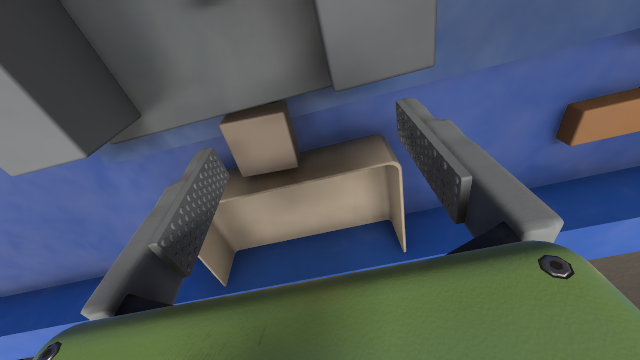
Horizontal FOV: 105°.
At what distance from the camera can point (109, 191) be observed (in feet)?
0.820

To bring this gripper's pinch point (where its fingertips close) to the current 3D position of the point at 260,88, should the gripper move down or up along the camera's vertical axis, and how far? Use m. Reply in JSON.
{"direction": "up", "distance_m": 0.043}

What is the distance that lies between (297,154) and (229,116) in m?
0.061

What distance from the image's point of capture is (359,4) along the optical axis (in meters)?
0.102

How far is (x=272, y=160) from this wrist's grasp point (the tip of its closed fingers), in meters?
0.067

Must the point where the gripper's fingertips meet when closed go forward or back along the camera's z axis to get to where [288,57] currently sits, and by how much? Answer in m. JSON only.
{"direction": "forward", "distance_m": 0.023}

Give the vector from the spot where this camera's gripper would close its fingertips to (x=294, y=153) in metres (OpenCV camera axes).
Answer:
(-0.012, 0.001, 0.056)

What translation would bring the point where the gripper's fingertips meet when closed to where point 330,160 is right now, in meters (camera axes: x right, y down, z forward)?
(0.017, 0.006, 0.062)

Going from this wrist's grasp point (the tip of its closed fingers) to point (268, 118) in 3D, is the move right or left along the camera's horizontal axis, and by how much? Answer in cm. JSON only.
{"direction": "left", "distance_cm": 3.0}

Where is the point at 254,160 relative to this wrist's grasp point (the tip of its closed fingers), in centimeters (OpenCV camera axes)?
(-4.5, 0.6, 5.8)

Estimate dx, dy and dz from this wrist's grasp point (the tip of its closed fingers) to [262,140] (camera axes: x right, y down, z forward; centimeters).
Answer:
(-3.6, -0.8, 4.8)

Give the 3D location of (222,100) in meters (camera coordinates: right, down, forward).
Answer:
(-0.071, -0.058, 0.182)

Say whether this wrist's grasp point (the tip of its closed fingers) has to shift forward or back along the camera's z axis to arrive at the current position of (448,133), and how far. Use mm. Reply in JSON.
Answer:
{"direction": "back", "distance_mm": 48}

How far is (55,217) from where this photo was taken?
26.7 centimetres

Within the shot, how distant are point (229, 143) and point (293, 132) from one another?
52mm

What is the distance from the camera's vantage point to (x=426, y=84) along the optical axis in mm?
203

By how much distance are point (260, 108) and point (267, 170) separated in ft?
0.164

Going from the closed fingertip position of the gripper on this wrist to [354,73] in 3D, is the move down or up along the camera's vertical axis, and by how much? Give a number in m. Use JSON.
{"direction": "up", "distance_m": 0.028}

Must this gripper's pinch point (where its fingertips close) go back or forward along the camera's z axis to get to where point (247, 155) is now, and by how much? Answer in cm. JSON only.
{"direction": "forward", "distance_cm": 5.5}

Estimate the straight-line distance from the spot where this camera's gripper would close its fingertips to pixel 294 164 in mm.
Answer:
64
